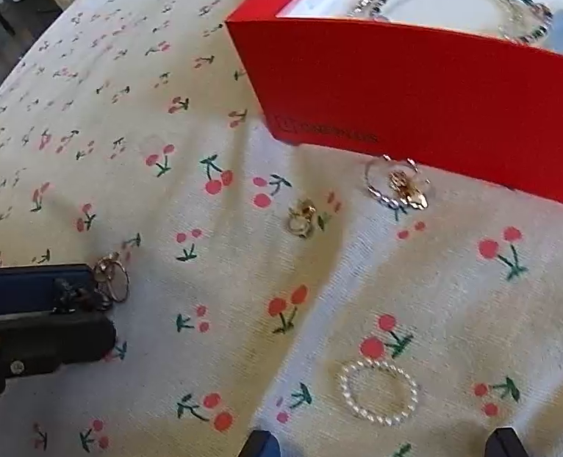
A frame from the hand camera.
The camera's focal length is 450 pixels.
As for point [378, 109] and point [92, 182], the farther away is point [92, 182].
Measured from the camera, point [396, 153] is 15.2cm away.
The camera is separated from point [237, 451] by 11.8cm.
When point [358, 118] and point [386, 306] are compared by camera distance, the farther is point [358, 118].
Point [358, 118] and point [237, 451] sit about 11.0cm from each other.
